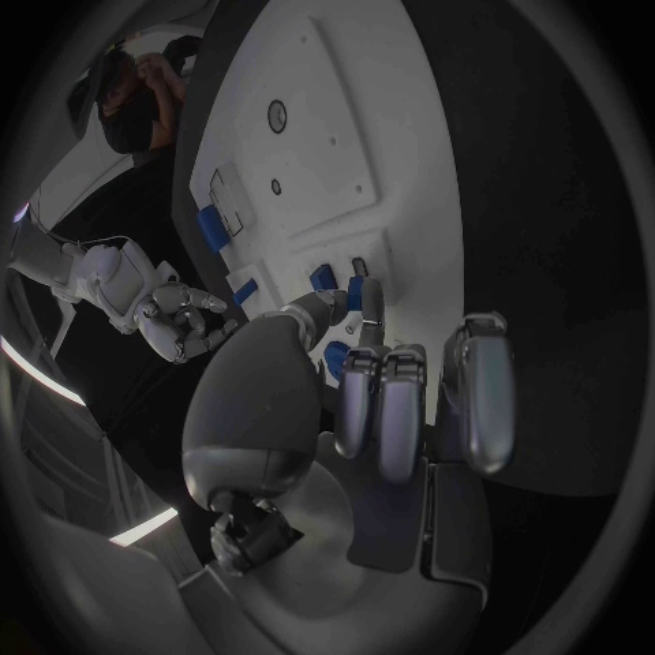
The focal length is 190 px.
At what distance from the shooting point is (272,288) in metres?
0.259

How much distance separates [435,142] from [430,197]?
2.7 centimetres

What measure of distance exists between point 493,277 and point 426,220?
5.6cm

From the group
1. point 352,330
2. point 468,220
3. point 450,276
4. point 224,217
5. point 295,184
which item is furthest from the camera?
point 224,217

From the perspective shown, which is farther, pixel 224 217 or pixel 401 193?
pixel 224 217

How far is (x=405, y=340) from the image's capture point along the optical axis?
168mm

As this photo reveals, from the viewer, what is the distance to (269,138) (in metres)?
0.117

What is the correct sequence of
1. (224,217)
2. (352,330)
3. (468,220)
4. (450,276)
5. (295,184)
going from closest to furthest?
(468,220) → (450,276) → (295,184) → (352,330) → (224,217)

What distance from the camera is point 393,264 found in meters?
0.132

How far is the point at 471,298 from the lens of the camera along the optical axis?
112mm

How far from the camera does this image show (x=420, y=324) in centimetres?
14.7

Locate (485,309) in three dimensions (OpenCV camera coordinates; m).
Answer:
(0.111, -0.011, 0.106)

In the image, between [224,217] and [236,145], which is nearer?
[236,145]

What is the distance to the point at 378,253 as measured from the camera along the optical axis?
4.96 inches

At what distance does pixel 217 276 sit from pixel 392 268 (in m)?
0.464

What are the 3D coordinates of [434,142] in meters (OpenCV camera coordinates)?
(0.057, -0.081, 0.072)

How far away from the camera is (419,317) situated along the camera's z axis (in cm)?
14.4

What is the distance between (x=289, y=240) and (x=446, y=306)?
0.521 ft

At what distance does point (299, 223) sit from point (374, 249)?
72 mm

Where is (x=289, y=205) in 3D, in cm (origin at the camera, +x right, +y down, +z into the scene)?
(-3.6, -8.7, 14.8)

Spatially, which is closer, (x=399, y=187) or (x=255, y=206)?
(x=399, y=187)

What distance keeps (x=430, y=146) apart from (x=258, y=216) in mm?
186

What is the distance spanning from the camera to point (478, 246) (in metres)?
0.091
